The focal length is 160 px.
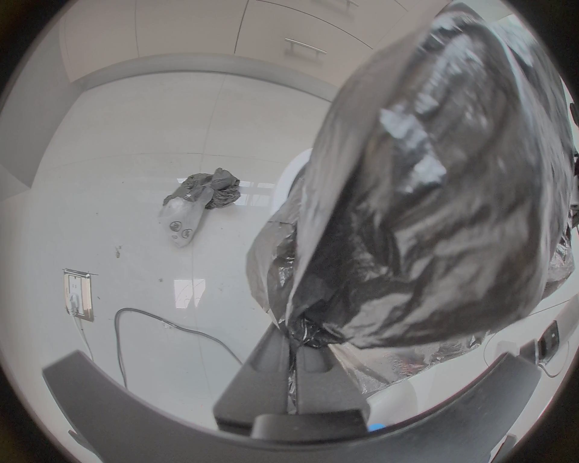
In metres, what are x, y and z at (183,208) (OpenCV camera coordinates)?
(-0.196, -0.044, 0.253)

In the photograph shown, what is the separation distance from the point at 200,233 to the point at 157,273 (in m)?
0.13

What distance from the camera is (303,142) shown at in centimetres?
49.4

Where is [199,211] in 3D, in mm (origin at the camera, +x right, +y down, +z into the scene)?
(-186, -43, 294)

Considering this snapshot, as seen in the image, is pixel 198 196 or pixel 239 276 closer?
pixel 198 196

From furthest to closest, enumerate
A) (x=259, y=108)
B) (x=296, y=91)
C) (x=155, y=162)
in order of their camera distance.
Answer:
(x=296, y=91)
(x=259, y=108)
(x=155, y=162)

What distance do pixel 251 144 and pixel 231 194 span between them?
204 millimetres

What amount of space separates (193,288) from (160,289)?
76 mm

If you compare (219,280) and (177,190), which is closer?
(177,190)

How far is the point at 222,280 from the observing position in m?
0.32

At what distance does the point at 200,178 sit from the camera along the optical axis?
272mm

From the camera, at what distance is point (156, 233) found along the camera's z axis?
285mm

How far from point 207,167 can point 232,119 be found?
0.20 meters

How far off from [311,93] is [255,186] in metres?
0.60

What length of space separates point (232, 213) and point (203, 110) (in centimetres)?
37.3

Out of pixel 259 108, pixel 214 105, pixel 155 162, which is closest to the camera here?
pixel 155 162

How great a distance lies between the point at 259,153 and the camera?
0.42m

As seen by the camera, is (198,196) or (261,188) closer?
(198,196)

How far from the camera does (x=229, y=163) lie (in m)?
0.38

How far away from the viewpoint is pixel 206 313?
29.4 centimetres

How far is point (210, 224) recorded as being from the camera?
13.26 inches

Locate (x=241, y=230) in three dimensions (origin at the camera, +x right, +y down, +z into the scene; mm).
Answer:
(-114, -3, 361)

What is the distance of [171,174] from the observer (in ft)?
1.04
